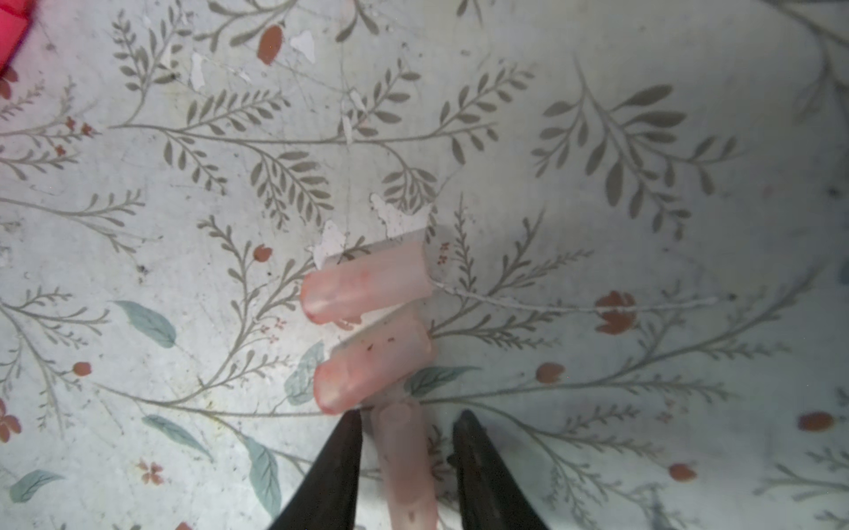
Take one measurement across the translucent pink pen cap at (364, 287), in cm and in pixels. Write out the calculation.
Physical size ≈ 1.5 cm
Opposite edges: (357, 258), (371, 310)
Size in the image = √((371 - 357)² + (310 - 258)²) = 54 px
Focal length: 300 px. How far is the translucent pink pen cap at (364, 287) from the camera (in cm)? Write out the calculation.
Depth = focal length × physical size / size in the image = 300 × 1.5 / 54 = 8.3 cm
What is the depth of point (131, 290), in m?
0.106
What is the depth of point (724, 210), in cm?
8.0
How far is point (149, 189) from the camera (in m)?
0.101
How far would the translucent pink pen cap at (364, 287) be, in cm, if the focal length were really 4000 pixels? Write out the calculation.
Depth = focal length × physical size / size in the image = 4000 × 1.5 / 54 = 111.1 cm
